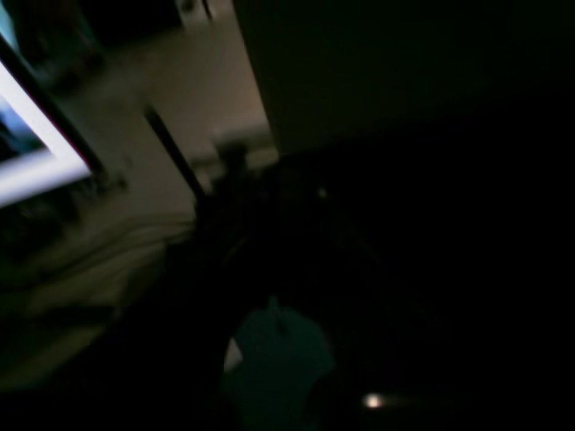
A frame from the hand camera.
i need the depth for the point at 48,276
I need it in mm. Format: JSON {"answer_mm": 577}
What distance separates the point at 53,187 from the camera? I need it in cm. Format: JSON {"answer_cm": 41.2}
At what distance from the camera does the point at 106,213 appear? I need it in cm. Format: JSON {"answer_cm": 64.8}
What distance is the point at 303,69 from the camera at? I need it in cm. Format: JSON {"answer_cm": 44.9}
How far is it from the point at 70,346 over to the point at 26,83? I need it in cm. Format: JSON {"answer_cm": 36.3}
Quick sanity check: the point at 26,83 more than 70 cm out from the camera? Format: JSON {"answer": false}
